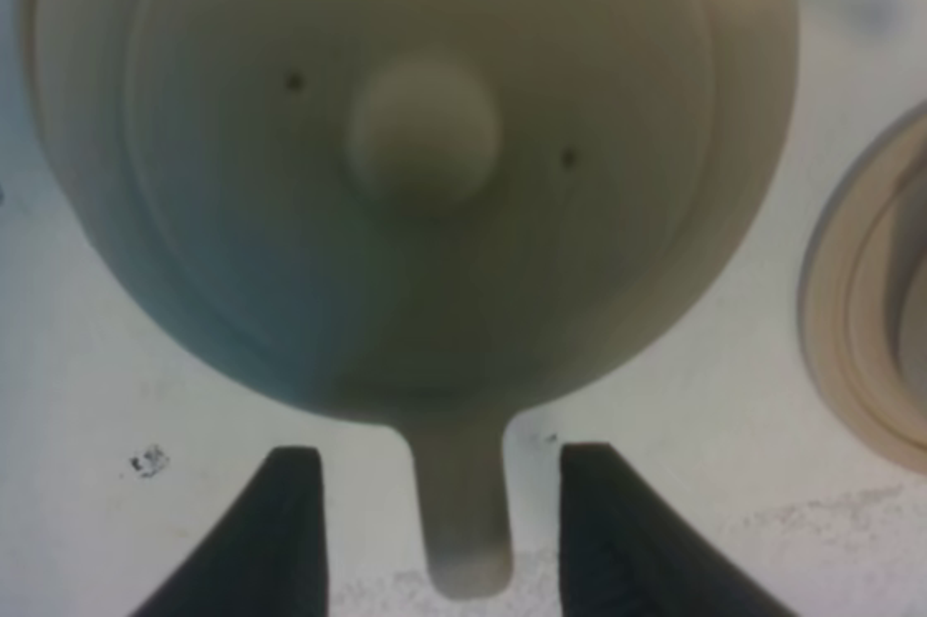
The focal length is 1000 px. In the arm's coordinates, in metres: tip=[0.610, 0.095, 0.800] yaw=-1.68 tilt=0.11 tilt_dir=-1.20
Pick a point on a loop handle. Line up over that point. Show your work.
Loop handle: at (461, 526)
Spot straight below the gripper: (434, 471)
Gap right in the picture ≈ 0.002 m
Gap up in the picture ≈ -0.004 m
Picture right, in the arm's axes = (cos(yaw), sin(yaw)) = (cos(-1.68), sin(-1.68)) = (-0.109, -0.994)
Picture up, in the arm's axes = (-sin(yaw), cos(yaw)) = (0.994, -0.109)
Move = gap right × picture right + gap up × picture up = 0.002 × (-0.109, -0.994) + (-0.004) × (0.994, -0.109) = (-0.004, -0.002) m
Target = tip + move = (0.610, 0.095) + (-0.004, -0.002) = (0.606, 0.093) m
Distance to move = √((-0.004)² + (-0.002)²) = 0.004 m
Lined up already (within 0.02 m)? 0.004 < 0.02, so yes
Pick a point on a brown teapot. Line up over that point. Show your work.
Brown teapot: at (422, 138)
Spot straight below the gripper: (434, 471)
Gap right in the picture ≈ -0.003 m
Gap up in the picture ≈ 0.047 m
Picture right, in the arm's axes = (cos(yaw), sin(yaw)) = (cos(-1.68), sin(-1.68)) = (-0.109, -0.994)
Picture up, in the arm's axes = (-sin(yaw), cos(yaw)) = (0.994, -0.109)
Move = gap right × picture right + gap up × picture up = -0.003 × (-0.109, -0.994) + 0.047 × (0.994, -0.109) = (0.047, -0.002) m
Target = tip + move = (0.610, 0.095) + (0.047, -0.002) = (0.657, 0.093) m
Distance to move = √(0.047² + (-0.002)²) = 0.047 m
Lined up already (within 0.02 m)? 0.047 ≥ 0.02, so no
